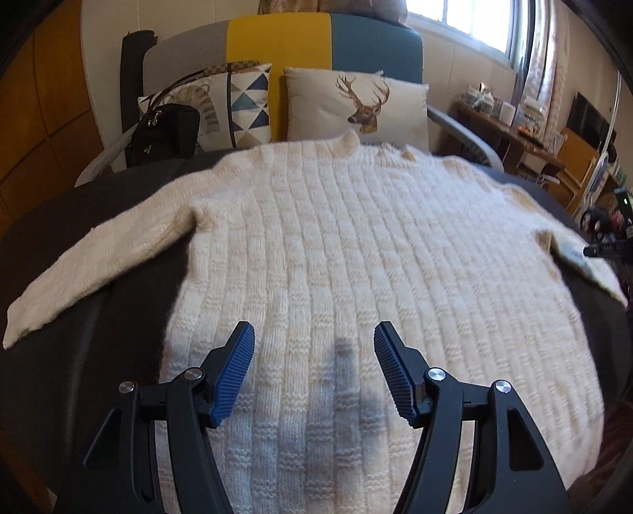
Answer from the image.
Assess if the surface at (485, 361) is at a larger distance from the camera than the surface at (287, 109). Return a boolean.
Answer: False
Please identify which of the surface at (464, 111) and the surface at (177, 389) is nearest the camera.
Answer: The surface at (177, 389).
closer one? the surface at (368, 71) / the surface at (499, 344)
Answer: The surface at (499, 344).
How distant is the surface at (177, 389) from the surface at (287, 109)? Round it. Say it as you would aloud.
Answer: Eighty-five centimetres.
